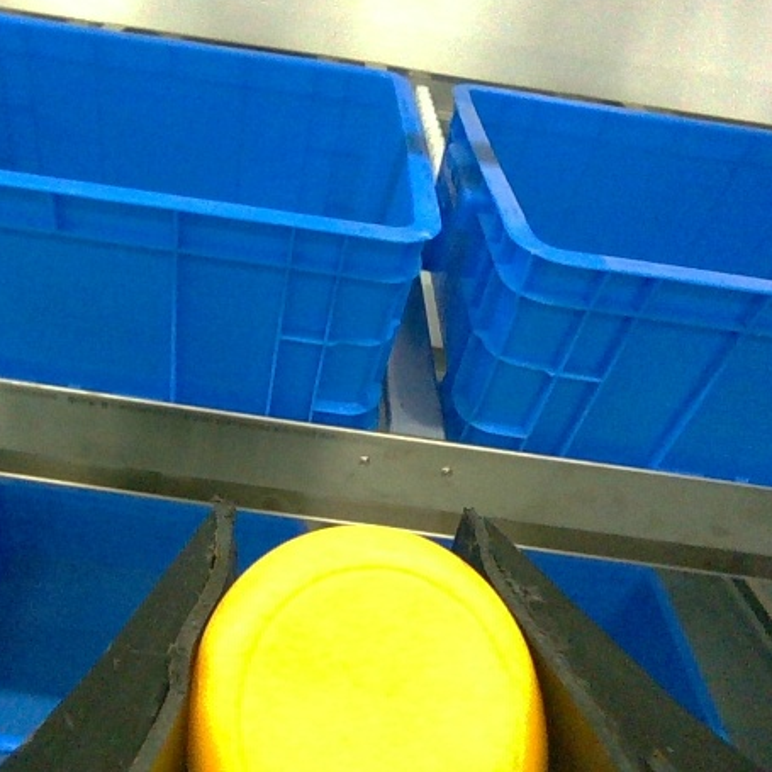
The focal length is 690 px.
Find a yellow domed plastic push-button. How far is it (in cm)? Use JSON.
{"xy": [360, 652], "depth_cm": 7.1}
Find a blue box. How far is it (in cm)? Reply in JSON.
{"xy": [564, 267], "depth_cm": 35.4}
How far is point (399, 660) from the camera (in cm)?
7.1
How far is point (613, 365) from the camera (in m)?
0.390
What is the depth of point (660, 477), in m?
0.410
